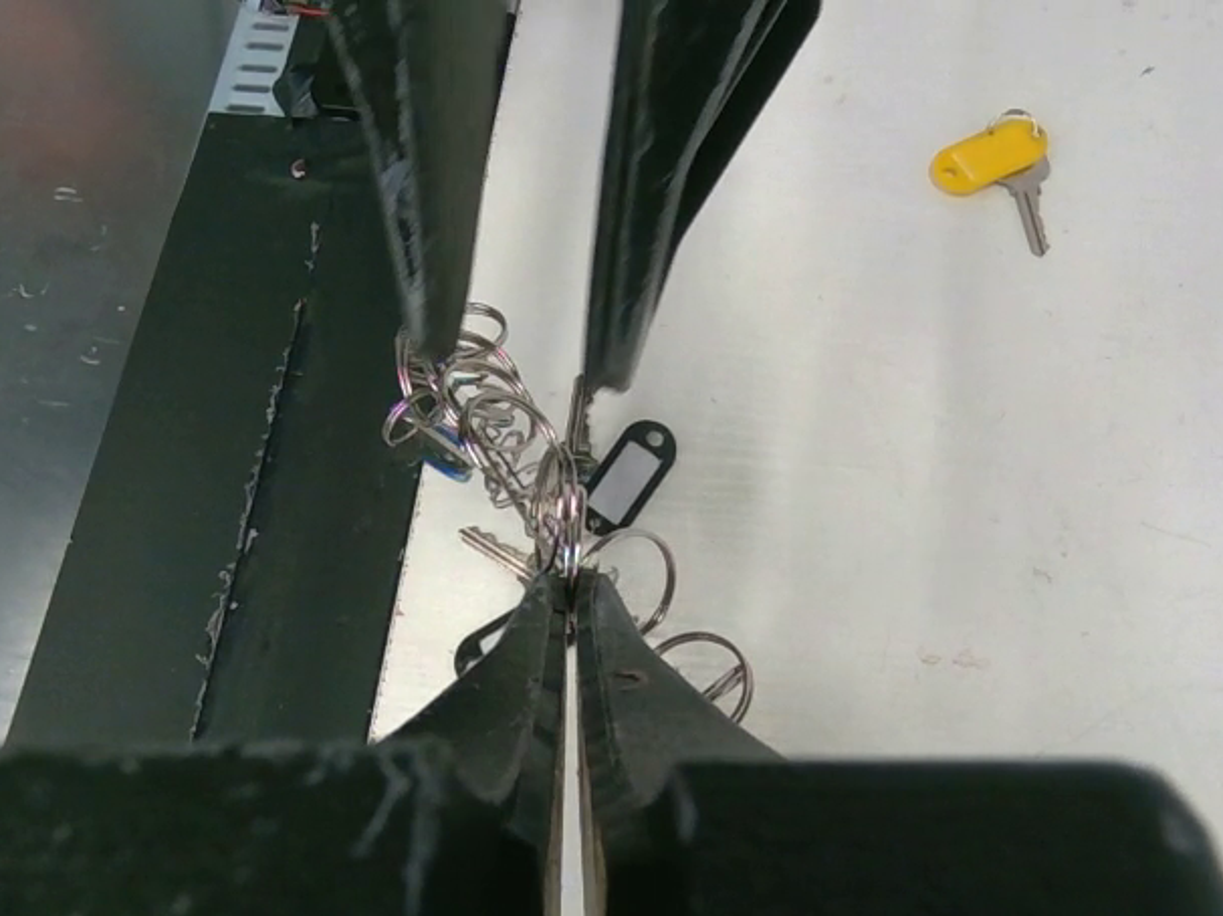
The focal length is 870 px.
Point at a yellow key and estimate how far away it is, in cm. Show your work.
Position in the image: (1004, 150)
Edge pixels: (937, 187), (1040, 127)
Apparent span = sqrt((1040 - 937)^2 + (187 - 127)^2) = 119 px
Actual span ≈ 4.7 cm
Distance from the camera = focal length * actual span / apparent span = 870 * 4.7 / 119 = 34.4 cm
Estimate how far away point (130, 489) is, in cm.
33.3
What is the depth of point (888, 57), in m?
0.375
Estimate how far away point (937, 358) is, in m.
0.334
